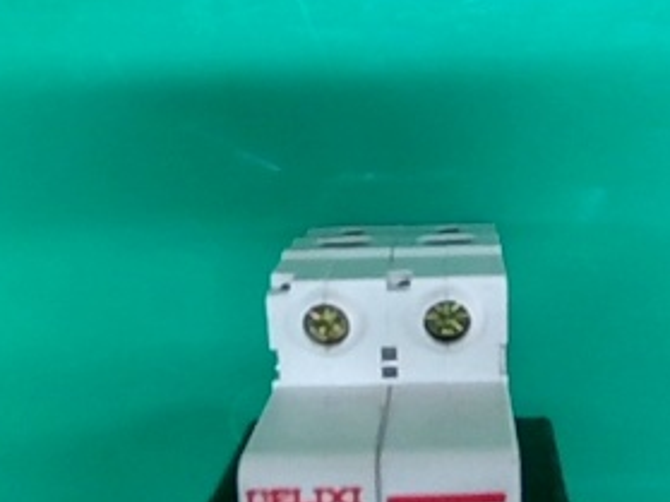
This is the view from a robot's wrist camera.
Determine whether the spot at (181,344) is positioned farther from the camera than the circuit breaker located at (383,488). True or false?
=> true
I'm checking: the spot at (589,1) further than 3 inches from the camera? True or false?
=> true
Estimate depth: the spot at (539,236). I need it in inches. Number only.
=> 7
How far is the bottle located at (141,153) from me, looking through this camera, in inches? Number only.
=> not in the image
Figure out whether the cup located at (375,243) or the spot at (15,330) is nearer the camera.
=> no cup in view
